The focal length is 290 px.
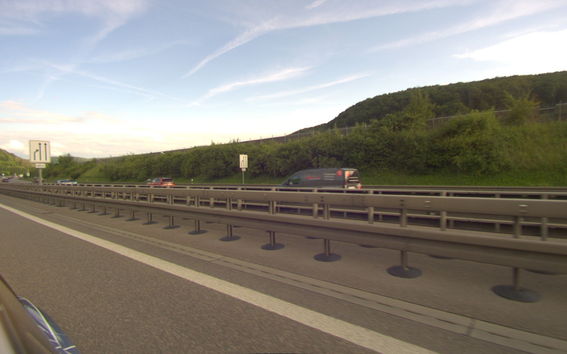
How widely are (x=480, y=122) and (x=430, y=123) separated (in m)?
9.07

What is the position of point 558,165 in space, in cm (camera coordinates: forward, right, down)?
(2156, 2042, -75)

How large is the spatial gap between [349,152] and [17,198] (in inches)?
1210

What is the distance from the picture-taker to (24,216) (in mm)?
12655

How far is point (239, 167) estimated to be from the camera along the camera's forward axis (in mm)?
36333

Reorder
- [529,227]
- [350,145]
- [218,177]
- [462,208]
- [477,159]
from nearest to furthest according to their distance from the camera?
[462,208] → [529,227] → [477,159] → [350,145] → [218,177]

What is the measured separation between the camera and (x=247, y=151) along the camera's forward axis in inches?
1719

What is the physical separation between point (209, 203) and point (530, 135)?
28737mm

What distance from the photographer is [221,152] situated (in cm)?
4400

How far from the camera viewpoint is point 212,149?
47.8 m

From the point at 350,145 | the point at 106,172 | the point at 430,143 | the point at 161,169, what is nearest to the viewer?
the point at 430,143

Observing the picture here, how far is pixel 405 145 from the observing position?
27110 mm

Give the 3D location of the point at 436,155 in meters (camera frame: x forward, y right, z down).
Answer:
(25.60, 13.69, -1.74)

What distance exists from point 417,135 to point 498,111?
376 inches

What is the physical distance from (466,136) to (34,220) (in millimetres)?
29059

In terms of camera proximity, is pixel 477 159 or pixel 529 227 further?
pixel 477 159

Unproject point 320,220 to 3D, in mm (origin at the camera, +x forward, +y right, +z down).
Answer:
(9607, 1361, 1405)

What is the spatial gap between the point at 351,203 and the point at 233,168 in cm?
3869

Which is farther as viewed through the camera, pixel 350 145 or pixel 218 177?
pixel 218 177

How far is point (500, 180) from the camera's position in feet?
74.1

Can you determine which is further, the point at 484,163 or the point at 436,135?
the point at 436,135

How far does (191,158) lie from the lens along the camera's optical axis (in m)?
50.7

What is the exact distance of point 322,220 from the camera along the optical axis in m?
9.54
